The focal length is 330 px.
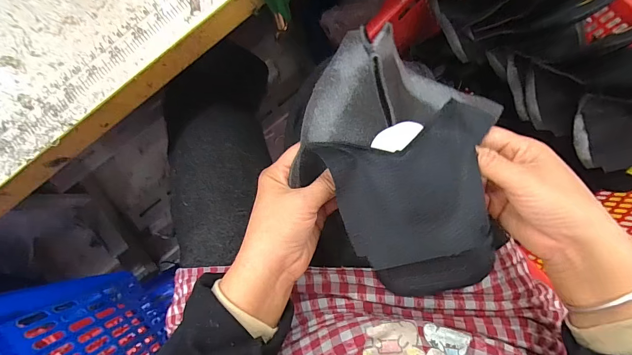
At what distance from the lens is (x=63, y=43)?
28.9 centimetres

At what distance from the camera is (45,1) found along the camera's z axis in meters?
0.292

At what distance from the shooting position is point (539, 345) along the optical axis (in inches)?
11.86

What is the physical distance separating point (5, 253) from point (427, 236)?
0.894 metres

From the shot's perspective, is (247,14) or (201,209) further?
(201,209)

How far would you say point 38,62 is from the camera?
0.290 m

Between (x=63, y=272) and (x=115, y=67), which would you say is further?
(x=63, y=272)

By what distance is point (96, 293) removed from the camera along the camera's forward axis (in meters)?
0.628

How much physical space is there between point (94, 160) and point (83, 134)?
0.771 metres

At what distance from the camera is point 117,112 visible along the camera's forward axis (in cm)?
30.8

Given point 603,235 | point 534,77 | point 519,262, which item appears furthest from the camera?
point 534,77

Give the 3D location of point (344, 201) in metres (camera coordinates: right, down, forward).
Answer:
(0.023, 0.020, 0.269)

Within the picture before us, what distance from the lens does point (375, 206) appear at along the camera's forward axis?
0.274m

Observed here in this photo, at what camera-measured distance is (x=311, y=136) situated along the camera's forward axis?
0.284m

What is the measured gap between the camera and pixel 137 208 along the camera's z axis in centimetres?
102.4

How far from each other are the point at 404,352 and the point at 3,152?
0.378 meters

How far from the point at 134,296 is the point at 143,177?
0.465 metres

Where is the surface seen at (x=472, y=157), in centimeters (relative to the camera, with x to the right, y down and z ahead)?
(12.8, -1.6, 27.1)

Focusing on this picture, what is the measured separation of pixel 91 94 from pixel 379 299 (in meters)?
0.320

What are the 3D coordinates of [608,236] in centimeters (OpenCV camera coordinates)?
(20.7, 4.2, 23.4)

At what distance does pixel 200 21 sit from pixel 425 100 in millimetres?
210

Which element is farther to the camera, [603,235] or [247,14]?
[247,14]

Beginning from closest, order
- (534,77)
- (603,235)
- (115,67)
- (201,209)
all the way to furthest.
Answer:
(603,235) → (115,67) → (201,209) → (534,77)
